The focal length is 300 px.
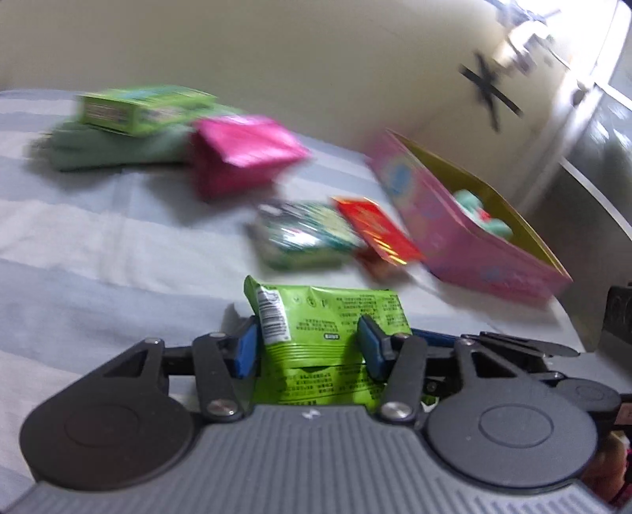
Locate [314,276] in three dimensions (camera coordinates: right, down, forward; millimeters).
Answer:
(4, 18, 217)

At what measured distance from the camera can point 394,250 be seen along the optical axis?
24.4 centimetres

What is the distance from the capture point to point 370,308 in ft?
0.489

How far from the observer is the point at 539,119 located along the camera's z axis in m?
0.518

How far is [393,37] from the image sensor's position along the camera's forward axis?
35.4cm

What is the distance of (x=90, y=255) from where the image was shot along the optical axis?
0.148 metres

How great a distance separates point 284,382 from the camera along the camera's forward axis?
11.3 centimetres

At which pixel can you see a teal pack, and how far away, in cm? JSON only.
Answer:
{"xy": [304, 233], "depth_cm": 21.1}

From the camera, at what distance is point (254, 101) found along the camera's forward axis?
37.8cm

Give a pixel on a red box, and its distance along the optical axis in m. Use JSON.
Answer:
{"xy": [375, 229], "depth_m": 0.253}

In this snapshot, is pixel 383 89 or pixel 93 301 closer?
pixel 93 301

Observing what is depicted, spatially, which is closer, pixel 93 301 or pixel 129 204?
pixel 93 301

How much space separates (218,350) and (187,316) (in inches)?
2.71

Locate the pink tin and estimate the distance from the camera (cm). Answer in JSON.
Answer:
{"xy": [474, 241], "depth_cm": 25.4}

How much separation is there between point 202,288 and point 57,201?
0.136 metres

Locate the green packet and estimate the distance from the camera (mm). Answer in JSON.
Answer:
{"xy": [324, 316], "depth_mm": 136}

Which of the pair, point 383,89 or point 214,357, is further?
point 383,89

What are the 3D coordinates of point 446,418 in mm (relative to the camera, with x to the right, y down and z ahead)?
(31, 37, 54)

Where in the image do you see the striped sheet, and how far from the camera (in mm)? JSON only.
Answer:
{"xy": [98, 245], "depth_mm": 155}

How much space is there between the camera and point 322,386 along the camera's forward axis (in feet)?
0.384

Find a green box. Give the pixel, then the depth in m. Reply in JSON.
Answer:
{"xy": [138, 106], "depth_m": 0.163}

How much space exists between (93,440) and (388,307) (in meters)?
0.146

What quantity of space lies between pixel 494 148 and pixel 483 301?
1.627 ft
